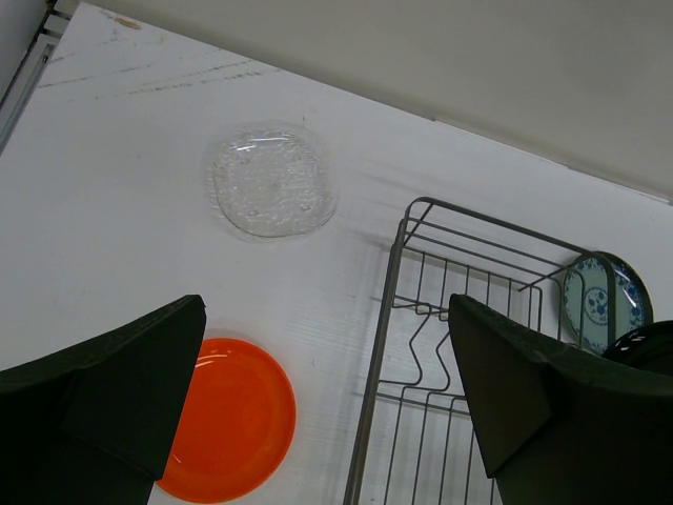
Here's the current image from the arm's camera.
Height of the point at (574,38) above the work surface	17.6 centimetres
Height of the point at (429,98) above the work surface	2.5 centimetres
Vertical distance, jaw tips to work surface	31.0 centimetres
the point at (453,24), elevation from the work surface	13.9 centimetres
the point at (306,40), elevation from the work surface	4.6 centimetres
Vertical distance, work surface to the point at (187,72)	0.0 centimetres
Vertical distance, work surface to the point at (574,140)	4.2 centimetres
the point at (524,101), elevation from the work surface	7.6 centimetres
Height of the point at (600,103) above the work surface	11.3 centimetres
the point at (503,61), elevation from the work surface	11.9 centimetres
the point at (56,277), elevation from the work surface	0.0 centimetres
